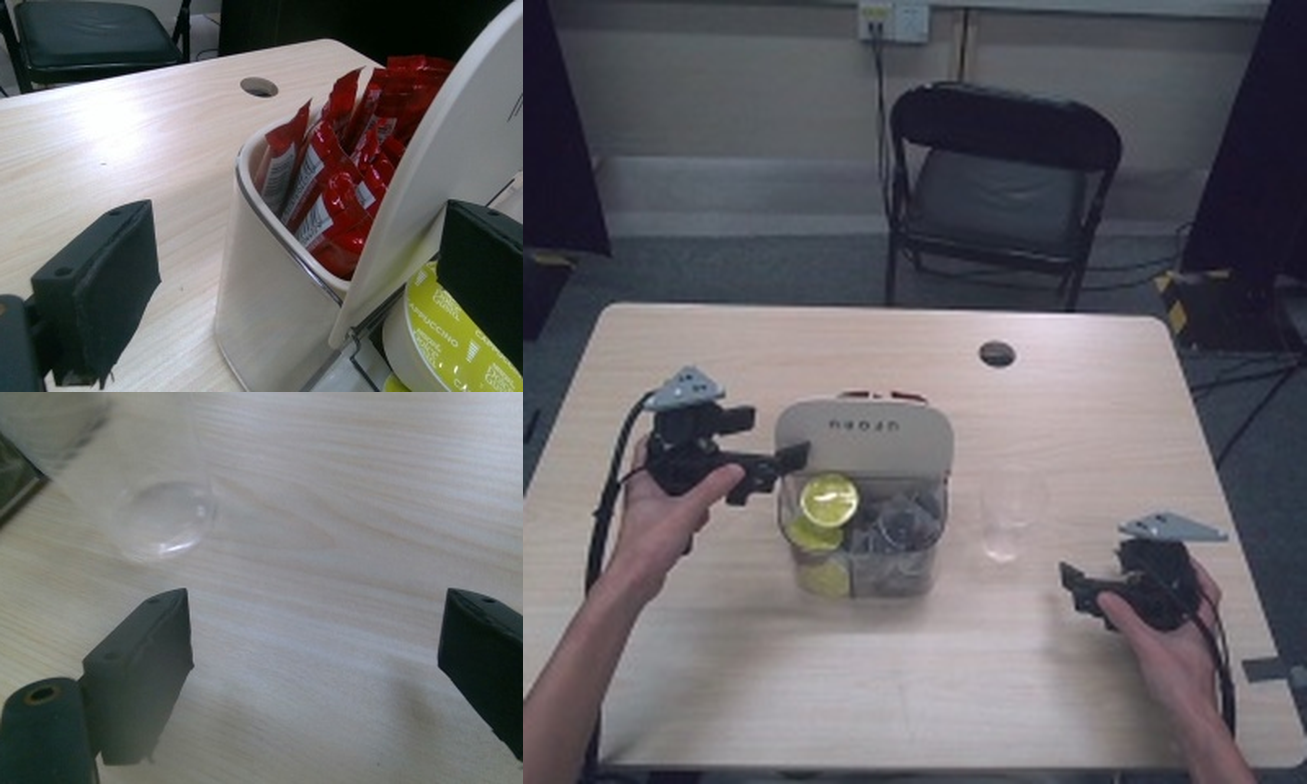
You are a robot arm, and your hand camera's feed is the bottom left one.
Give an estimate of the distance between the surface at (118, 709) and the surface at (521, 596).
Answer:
14.4 centimeters
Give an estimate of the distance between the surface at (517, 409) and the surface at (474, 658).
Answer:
17.7 centimeters
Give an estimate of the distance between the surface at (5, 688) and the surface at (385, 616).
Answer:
14.6 centimeters
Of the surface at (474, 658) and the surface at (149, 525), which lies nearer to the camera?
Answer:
the surface at (474, 658)
